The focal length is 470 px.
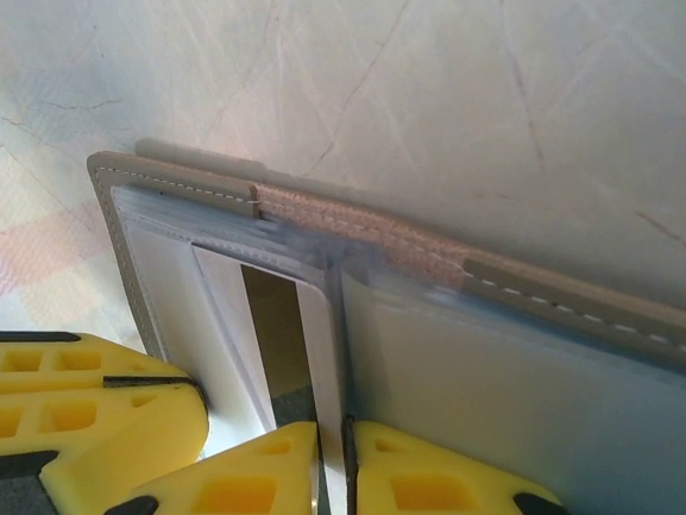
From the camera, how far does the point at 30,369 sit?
0.110m

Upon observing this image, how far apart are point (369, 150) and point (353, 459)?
0.051m

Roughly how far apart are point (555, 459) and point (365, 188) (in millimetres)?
48

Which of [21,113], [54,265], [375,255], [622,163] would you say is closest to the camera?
[622,163]

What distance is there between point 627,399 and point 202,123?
8.5cm

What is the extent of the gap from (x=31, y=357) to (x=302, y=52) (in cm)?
9.7

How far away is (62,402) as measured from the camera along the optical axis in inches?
3.71

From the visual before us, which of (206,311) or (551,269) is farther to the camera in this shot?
(206,311)

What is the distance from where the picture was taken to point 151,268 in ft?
0.360

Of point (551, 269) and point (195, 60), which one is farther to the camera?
point (195, 60)

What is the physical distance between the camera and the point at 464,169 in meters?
0.063

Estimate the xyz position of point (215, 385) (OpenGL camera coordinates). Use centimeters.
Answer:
(-3.1, -3.1, -11.1)

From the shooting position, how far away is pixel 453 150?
6.3 cm

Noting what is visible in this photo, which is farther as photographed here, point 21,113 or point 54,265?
point 54,265

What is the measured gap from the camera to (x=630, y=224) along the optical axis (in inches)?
2.10

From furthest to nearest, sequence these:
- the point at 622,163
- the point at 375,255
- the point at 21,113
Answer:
the point at 21,113
the point at 375,255
the point at 622,163

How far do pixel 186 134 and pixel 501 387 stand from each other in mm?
78

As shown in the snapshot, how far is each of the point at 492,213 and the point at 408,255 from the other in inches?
0.54

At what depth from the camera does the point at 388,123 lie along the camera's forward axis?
0.220ft

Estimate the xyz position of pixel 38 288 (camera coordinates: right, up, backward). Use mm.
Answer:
(-158, -16, -234)

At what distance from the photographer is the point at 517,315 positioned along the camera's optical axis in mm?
62

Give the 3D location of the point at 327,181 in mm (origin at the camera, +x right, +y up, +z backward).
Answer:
(-3, 13, -79)

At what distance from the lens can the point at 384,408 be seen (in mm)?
84
